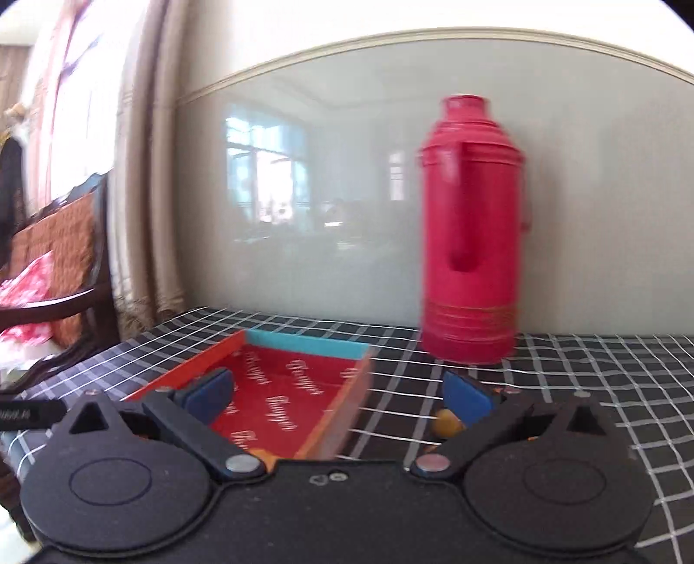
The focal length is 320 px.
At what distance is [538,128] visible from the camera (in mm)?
399

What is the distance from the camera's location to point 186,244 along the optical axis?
0.714m

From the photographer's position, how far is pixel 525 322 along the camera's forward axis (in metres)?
0.475

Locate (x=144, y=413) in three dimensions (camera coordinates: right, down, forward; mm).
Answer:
(-54, 33, 73)

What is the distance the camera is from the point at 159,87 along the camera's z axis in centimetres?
54.3

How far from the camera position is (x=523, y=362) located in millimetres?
370

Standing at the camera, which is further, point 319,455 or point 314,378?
point 314,378

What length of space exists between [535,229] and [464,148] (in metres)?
0.215

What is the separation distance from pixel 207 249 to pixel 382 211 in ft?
1.350

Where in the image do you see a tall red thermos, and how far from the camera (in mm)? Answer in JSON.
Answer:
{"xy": [470, 234], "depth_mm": 346}

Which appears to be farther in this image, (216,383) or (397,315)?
(397,315)

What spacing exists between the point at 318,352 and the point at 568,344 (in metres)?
0.378

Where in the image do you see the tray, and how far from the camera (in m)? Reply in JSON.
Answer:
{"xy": [277, 398], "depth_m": 0.332}

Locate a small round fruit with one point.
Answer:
(446, 422)

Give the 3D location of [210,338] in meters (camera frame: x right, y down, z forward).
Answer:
(-0.214, 0.071, 0.504)

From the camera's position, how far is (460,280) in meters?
0.375

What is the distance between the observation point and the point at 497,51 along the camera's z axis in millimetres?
386

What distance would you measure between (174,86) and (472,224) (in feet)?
2.392

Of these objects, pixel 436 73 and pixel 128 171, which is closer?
pixel 436 73

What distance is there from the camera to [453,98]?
1.155 ft
